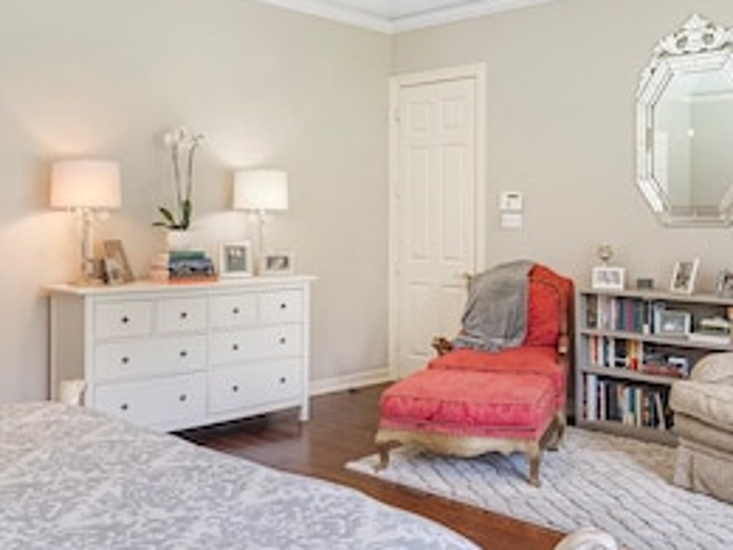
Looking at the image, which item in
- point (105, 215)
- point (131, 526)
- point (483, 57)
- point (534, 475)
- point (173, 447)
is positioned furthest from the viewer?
point (483, 57)

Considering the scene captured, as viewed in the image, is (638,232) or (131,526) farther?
(638,232)

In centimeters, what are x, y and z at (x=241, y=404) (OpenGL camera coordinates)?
(-74, -76, -501)

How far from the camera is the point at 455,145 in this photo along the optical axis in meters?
5.95

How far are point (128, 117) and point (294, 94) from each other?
1.28m

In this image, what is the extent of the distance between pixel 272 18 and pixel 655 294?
3.11 metres

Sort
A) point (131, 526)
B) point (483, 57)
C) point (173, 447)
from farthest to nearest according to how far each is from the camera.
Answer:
point (483, 57) > point (173, 447) > point (131, 526)

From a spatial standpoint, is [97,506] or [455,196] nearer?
[97,506]

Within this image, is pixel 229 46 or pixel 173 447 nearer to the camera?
pixel 173 447

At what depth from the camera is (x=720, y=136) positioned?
15.1ft

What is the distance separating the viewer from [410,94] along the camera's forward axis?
6.22 m

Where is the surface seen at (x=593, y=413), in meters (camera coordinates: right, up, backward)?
(1.39, -0.83, -5.03)

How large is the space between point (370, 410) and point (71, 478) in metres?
3.78

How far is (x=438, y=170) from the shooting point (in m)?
6.07

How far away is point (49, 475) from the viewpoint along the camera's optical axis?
6.26 ft

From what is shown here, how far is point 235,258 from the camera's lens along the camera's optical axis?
5.31 metres

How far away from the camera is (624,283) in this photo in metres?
4.97

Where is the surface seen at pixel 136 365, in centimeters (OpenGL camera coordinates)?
(-122, -47, -451)

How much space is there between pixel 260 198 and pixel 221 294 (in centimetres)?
72

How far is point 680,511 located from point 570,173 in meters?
2.40

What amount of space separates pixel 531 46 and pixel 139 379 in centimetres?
329

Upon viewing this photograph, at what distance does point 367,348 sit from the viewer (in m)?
6.30

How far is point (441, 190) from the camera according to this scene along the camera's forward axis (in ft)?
19.9
